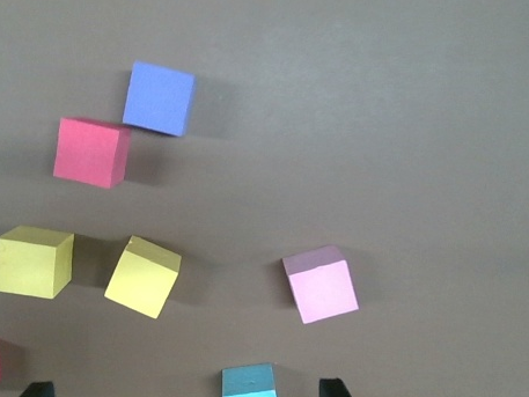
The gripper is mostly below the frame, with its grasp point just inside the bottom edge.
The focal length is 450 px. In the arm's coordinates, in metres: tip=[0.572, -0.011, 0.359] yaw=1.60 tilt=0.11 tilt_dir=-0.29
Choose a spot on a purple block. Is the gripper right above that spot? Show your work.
Purple block: at (320, 276)
Spot straight below the gripper: (216, 206)
Offset right in the image ≈ 0.112 m
Offset up in the image ≈ -0.064 m
Image right, in the arm's axes = (cos(yaw), sin(yaw)) = (cos(1.60), sin(1.60)) = (-0.029, 1.000)
Image up, in the arm's axes = (-sin(yaw), cos(yaw)) = (-1.000, -0.029)
Move = offset right * image right + offset up * image up = 0.112 * (-0.029, 1.000) + (-0.064) * (-1.000, -0.029) = (0.061, 0.114) m
Goal = tip + move = (0.572, -0.011) + (0.061, 0.114) = (0.633, 0.103) m
Distance to move = sqrt(0.061^2 + 0.114^2) = 0.129 m
Lined up (within 0.02 m)? 0.129 >= 0.02, so no
